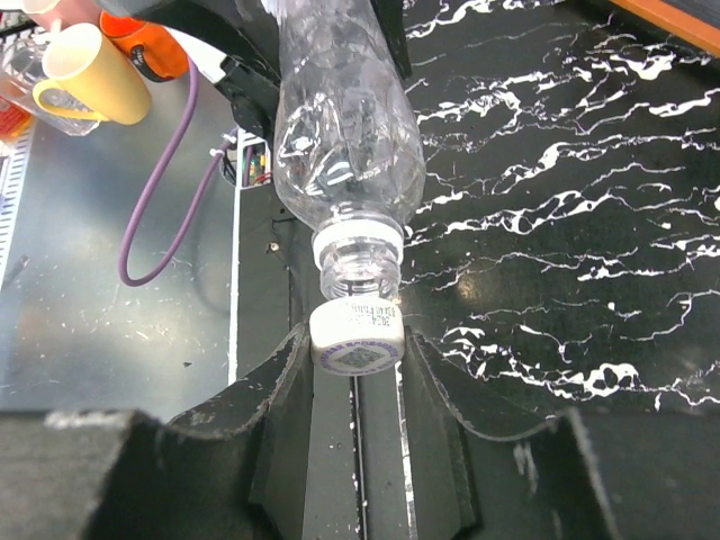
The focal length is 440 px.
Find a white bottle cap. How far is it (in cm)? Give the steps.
Position in the image: (356, 331)
Edge pixels: (311, 336), (404, 336)
Apparent span = 404 - 311 = 93 px
True span: about 2.7 cm
Depth = focal length * true span / apparent span = 440 * 2.7 / 93 = 12.8 cm
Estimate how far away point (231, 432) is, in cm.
6.0
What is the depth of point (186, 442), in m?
0.042
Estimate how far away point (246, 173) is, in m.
0.524
